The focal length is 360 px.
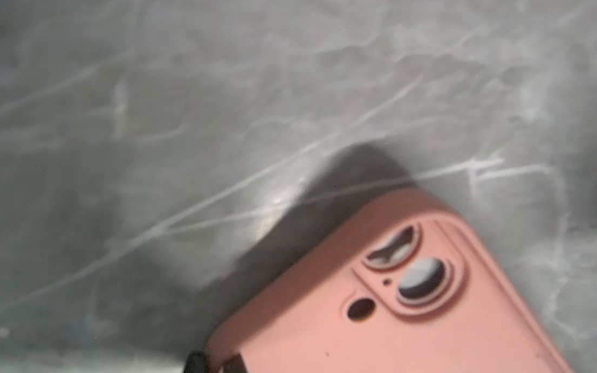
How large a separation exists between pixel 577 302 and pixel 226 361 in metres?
0.12

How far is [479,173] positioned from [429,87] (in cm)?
2.8

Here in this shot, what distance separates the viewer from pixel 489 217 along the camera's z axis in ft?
0.37

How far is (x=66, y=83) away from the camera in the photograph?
6.2cm

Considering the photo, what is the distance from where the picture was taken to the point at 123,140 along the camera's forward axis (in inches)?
2.75

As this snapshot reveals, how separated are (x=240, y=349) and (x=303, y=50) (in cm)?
6.8

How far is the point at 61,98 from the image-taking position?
0.06m

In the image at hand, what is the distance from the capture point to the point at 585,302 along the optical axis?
140mm

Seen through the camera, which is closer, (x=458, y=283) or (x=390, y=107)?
(x=390, y=107)

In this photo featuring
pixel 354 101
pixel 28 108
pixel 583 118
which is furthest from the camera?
pixel 583 118

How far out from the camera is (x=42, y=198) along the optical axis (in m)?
0.07

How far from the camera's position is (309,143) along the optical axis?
85 mm

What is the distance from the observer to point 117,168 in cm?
7.2

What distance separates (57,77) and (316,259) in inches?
2.78

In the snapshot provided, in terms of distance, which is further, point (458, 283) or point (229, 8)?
point (458, 283)

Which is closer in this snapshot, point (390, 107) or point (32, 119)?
point (32, 119)

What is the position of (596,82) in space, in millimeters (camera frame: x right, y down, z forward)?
(70, -24, 105)

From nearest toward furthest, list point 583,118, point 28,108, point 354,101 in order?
point 28,108
point 354,101
point 583,118

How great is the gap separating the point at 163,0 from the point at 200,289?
0.06 m

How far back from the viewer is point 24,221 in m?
0.07

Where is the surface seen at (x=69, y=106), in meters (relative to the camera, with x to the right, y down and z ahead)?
(-0.046, -0.015, 0.063)

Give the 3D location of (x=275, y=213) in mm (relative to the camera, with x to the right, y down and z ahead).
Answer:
(-7, 6, 89)
